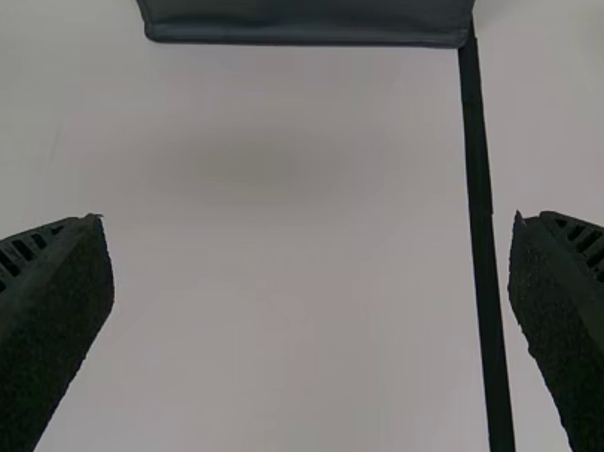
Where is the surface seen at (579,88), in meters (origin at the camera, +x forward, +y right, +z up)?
(0.496, 0.248, 0.123)

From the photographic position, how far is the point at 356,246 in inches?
17.94

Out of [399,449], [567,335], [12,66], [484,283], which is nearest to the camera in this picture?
[567,335]

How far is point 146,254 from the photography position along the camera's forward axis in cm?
46.4

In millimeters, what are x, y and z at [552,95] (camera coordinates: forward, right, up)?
(495, 222, 115)

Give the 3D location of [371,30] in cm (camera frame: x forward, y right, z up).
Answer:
(51.7, 6.3, 17.7)

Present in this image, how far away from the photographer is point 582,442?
0.268 ft

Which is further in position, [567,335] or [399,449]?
[399,449]

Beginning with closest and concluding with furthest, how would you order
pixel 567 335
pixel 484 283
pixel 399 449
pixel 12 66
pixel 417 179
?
pixel 567 335, pixel 399 449, pixel 484 283, pixel 417 179, pixel 12 66

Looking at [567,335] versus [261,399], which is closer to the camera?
[567,335]

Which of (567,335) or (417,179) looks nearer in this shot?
(567,335)

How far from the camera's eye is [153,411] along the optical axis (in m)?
0.421

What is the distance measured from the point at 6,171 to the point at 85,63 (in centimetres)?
11.9

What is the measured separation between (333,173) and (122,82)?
0.209 metres

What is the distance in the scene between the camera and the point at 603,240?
9.5cm

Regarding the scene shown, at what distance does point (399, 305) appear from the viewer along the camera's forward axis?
0.436 m

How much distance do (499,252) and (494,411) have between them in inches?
4.65

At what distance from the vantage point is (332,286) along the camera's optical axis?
0.445 m

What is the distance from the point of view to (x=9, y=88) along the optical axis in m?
0.532

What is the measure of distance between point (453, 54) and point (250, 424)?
356mm

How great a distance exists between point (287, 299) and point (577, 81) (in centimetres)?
32.2

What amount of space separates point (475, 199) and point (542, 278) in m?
0.382

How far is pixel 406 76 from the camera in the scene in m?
0.511
